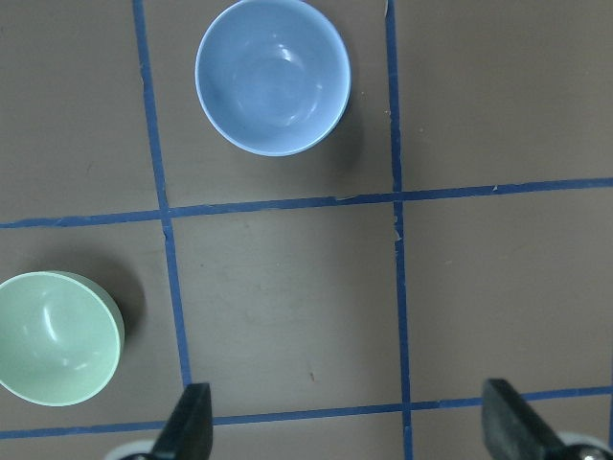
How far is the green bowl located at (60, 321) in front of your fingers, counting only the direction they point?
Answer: roughly 29.7 cm
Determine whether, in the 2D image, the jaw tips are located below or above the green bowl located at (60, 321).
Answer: below
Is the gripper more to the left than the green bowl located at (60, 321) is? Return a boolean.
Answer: false
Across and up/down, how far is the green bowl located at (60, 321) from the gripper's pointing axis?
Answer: 27.5 cm to the left / 7.1 cm down
